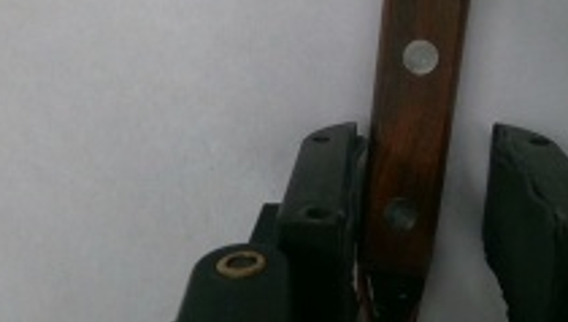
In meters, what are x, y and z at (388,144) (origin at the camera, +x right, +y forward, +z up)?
(0.016, 0.087, 0.002)

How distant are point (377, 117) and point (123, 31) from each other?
0.170 ft

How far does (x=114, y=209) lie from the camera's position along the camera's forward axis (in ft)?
0.378

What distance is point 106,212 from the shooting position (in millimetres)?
115

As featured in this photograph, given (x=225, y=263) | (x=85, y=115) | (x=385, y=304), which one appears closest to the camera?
(x=225, y=263)

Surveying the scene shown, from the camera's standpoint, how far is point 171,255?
115 millimetres

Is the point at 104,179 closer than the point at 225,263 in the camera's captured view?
No

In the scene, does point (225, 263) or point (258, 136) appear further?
point (258, 136)

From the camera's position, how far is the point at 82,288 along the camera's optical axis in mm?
118

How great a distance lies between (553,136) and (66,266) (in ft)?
0.309

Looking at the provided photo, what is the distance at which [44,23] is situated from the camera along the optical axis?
112 mm

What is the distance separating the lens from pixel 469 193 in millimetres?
94

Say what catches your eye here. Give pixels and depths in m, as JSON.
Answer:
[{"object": "fork", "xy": [428, 74], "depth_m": 0.084}]

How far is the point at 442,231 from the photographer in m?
0.094

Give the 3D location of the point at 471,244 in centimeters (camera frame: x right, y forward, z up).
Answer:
(3.4, 10.4, -1.5)

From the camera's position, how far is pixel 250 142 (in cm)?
11.1

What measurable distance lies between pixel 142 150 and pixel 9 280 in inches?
1.39

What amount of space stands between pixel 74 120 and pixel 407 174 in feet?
0.206
